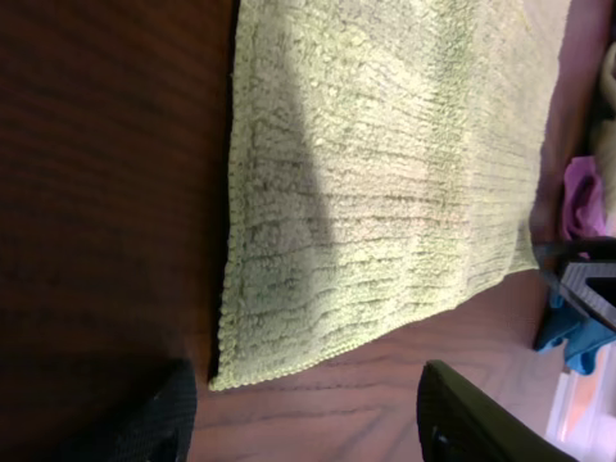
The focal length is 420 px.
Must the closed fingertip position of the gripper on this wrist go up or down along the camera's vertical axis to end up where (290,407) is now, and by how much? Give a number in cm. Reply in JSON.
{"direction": "down", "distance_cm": 2.3}

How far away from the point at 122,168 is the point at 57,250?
0.060ft

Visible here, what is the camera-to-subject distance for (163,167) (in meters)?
0.08

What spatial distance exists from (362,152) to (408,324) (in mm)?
97

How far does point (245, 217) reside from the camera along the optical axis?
0.323 ft

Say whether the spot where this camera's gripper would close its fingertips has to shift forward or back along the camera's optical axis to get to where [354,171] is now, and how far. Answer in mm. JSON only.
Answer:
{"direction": "forward", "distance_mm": 36}

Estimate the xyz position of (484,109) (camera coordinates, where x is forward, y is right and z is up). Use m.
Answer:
(0.206, 0.087, 0.060)

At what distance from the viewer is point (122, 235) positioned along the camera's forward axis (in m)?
0.08

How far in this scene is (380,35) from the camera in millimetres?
127

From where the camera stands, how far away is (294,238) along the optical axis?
4.45 inches

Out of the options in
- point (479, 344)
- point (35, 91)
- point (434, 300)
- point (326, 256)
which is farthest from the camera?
point (479, 344)

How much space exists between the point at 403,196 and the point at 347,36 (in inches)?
2.50

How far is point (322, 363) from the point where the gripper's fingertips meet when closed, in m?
0.05

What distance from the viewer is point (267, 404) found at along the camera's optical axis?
0.406ft

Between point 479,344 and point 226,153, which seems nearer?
point 226,153

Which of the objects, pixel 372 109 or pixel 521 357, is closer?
pixel 372 109

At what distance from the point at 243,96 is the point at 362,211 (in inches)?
2.38

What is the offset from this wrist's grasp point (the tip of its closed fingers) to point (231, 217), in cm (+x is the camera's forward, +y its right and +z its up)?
(0.1, -1.5, 3.7)

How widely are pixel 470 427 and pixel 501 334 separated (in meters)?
0.32

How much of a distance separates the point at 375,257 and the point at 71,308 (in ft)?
0.33

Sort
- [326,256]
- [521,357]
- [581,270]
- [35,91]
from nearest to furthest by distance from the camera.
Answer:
[35,91], [326,256], [581,270], [521,357]

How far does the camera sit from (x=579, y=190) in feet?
1.48

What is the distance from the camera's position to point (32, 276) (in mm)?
68

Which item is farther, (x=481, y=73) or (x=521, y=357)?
(x=521, y=357)

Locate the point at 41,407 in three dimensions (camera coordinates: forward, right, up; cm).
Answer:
(7.3, -4.8, -3.2)

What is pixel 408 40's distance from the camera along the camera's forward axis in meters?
0.14

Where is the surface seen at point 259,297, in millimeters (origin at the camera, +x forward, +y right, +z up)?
(107, -12, -17)
